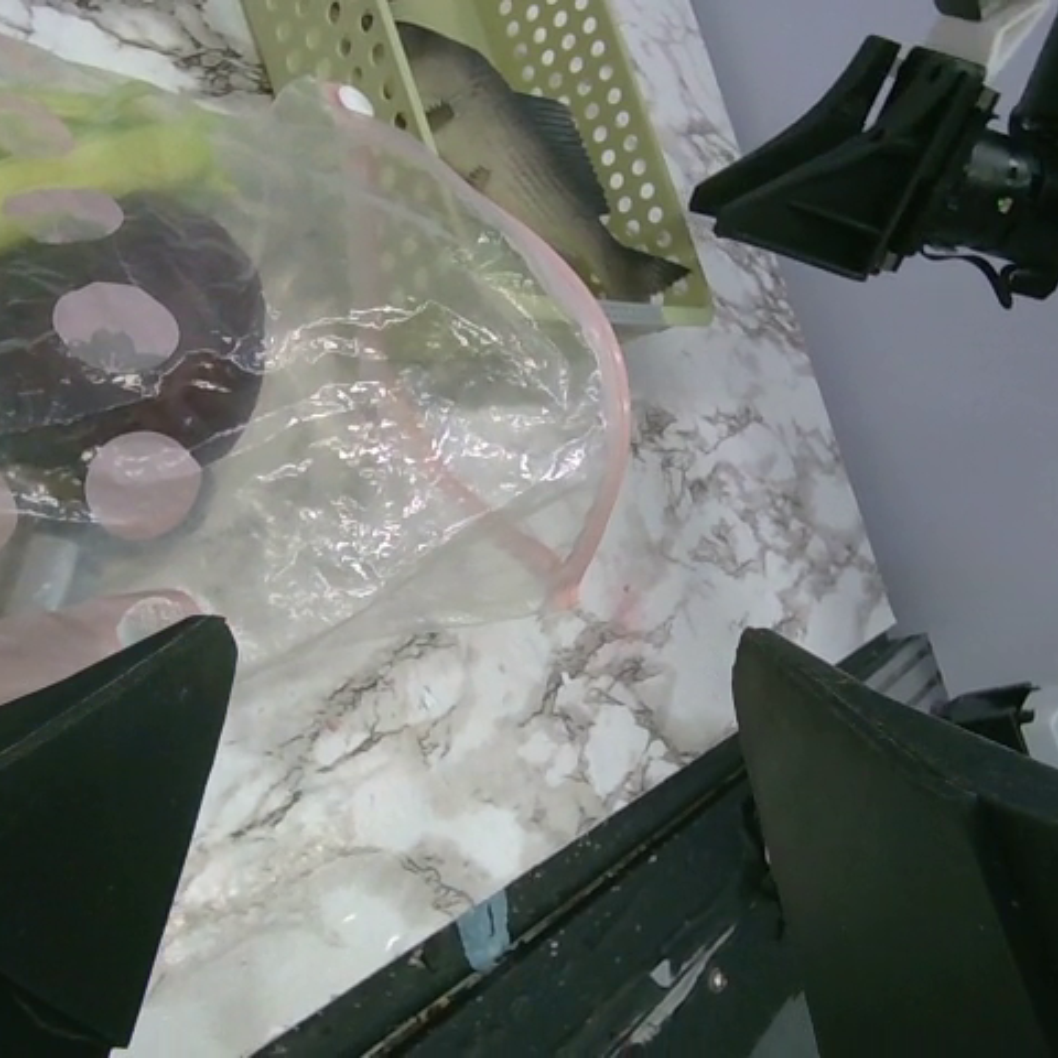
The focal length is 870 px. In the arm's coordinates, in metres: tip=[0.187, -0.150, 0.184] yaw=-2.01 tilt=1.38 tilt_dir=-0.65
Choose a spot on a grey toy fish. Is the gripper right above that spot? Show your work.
Grey toy fish: at (512, 142)
Spot straight below the gripper: (74, 765)
Error right in the picture ≈ 0.139 m
Error up in the picture ≈ 0.329 m
Picture right, in the arm's axes = (cos(yaw), sin(yaw)) = (cos(-2.01), sin(-2.01)) = (-0.425, -0.905)
Picture up, in the arm's axes = (-sin(yaw), cos(yaw)) = (0.905, -0.425)
Move = error right × picture right + error up × picture up = 0.139 × (-0.425, -0.905) + 0.329 × (0.905, -0.425) = (0.239, -0.266) m
Goal = tip + move = (0.187, -0.150) + (0.239, -0.266) = (0.426, -0.416) m
Length of the move = √(0.239² + (-0.266)²) = 0.358 m
Lined up (within 0.02 m)? 0.358 ≥ 0.02, so no
